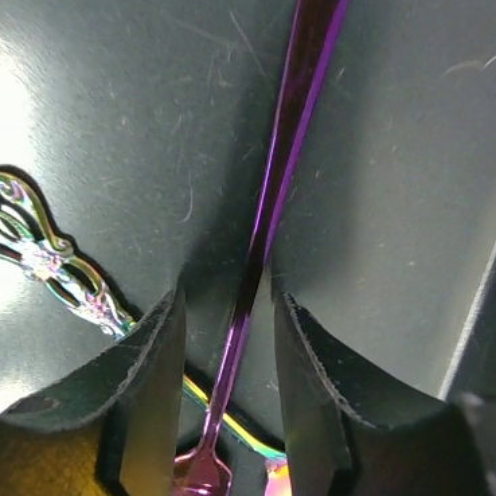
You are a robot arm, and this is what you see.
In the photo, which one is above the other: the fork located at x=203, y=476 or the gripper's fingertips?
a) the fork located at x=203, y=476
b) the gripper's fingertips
b) the gripper's fingertips
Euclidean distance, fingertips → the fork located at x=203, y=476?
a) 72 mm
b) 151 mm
a) 72 mm
